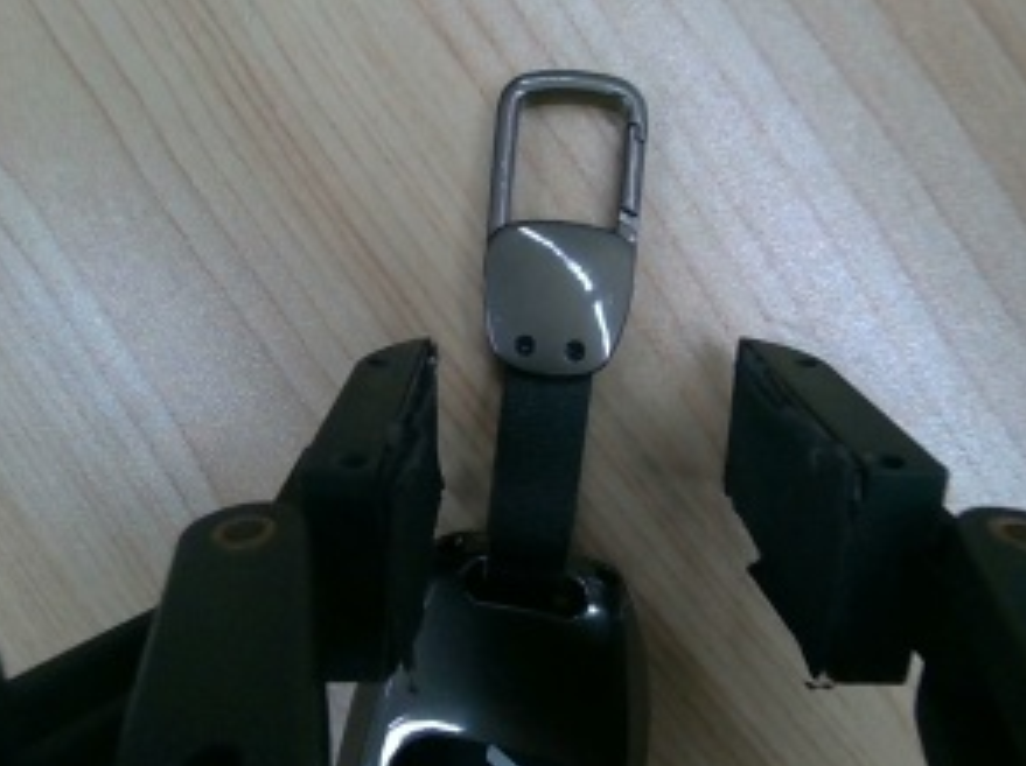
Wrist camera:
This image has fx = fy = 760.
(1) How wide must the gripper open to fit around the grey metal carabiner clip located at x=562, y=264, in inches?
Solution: 0.8 in.
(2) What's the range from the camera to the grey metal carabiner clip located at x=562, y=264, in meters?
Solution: 0.103 m.
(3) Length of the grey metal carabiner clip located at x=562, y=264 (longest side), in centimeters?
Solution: 4.2 cm.
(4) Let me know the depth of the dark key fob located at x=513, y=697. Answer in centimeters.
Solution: 9.7 cm.
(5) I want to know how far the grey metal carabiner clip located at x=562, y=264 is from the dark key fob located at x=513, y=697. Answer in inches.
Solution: 2.2 in.
